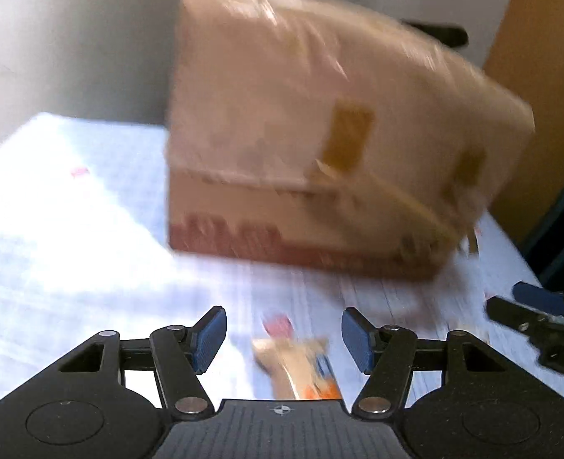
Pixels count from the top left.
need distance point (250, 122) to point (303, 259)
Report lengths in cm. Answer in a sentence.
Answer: They're about 13.9 cm apart.
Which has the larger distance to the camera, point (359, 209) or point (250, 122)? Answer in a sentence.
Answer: It's point (359, 209).
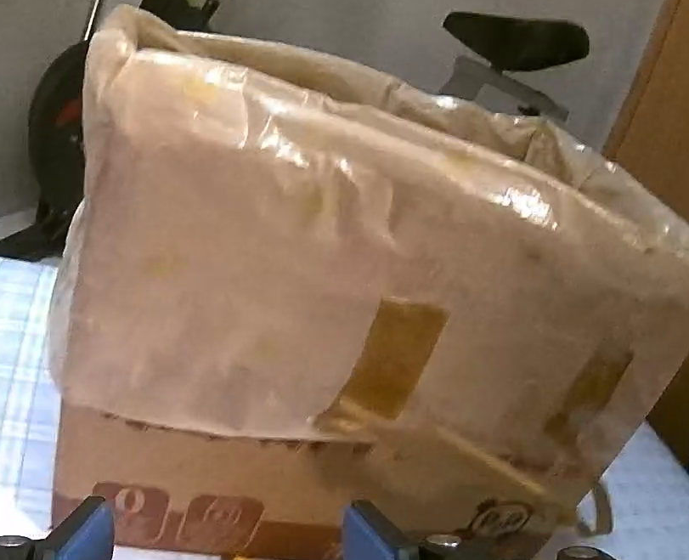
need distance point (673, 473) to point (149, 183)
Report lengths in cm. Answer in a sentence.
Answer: They're about 58.7 cm apart.
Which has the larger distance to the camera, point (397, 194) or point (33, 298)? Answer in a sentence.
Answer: It's point (33, 298).
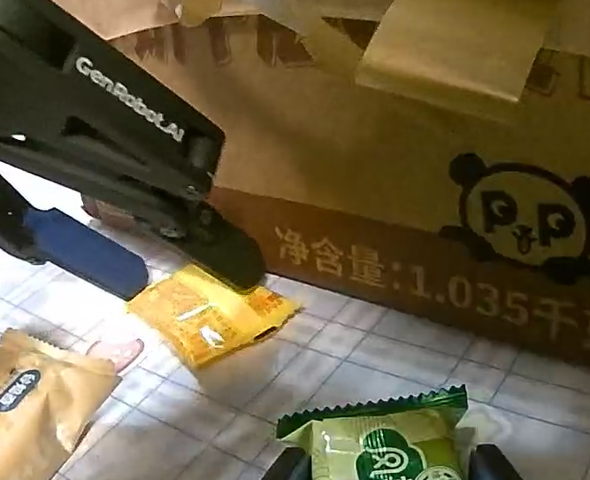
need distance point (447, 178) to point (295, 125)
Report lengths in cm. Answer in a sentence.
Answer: They're about 5.4 cm apart.
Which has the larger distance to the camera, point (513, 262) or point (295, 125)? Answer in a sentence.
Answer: It's point (295, 125).
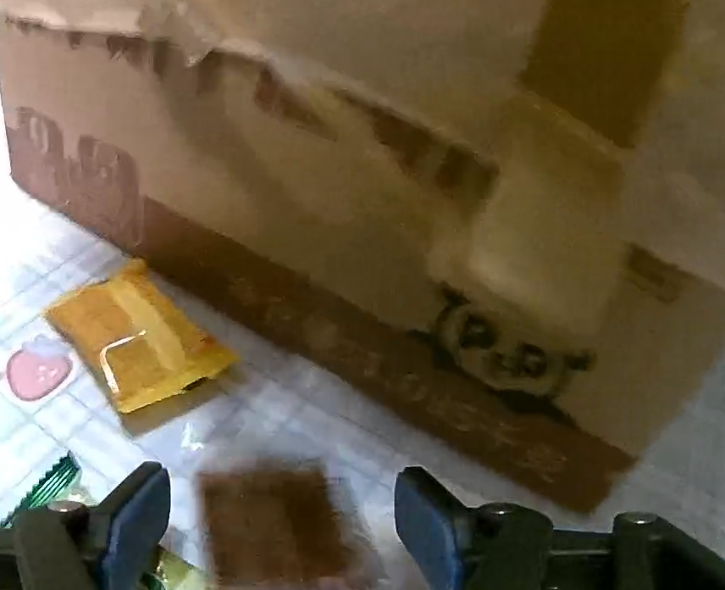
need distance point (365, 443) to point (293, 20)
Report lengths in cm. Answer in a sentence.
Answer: They're about 12.8 cm apart.
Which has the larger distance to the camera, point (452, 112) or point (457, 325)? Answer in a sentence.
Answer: It's point (457, 325).
